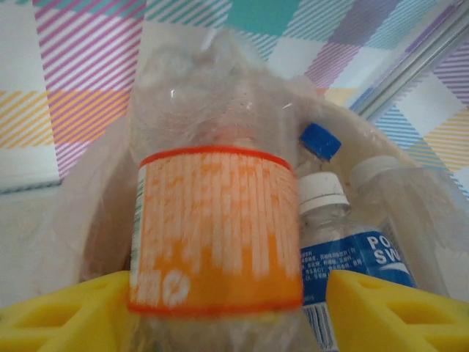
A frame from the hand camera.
**Question:** In the hand cam, gripper up or down to aim squarely at the orange-labelled bottle at pixel column 216, row 243?
A) up
B) down
**Answer:** A) up

